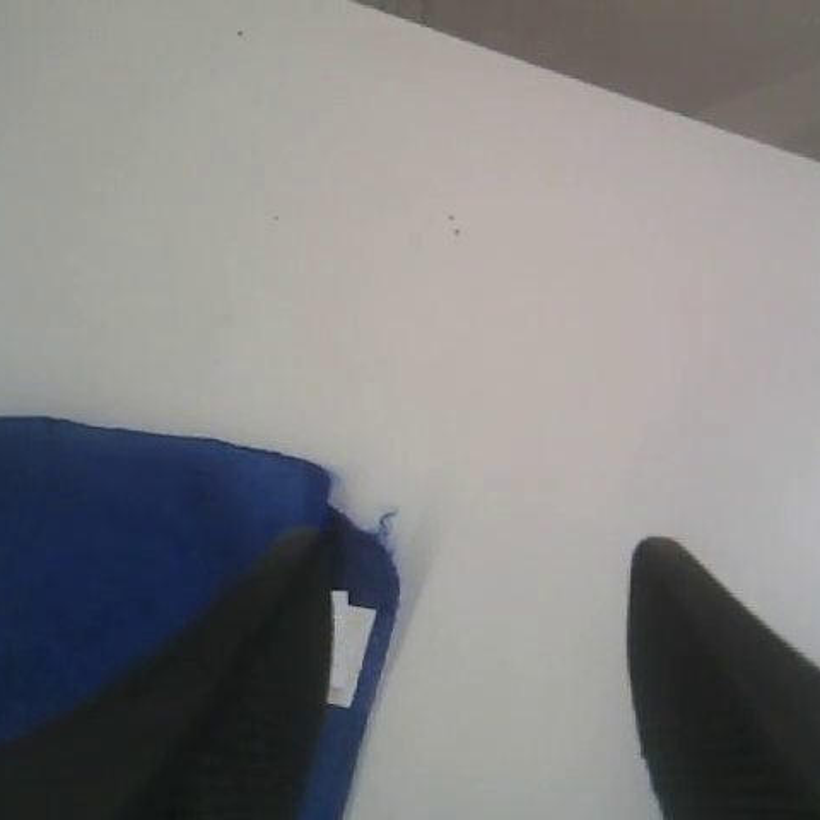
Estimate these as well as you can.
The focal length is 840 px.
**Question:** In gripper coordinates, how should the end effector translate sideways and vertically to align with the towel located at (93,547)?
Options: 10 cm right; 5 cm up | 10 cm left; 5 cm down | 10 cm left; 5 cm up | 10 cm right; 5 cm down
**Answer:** 10 cm left; 5 cm down

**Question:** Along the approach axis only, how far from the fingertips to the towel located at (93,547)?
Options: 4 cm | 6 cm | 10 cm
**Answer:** 10 cm

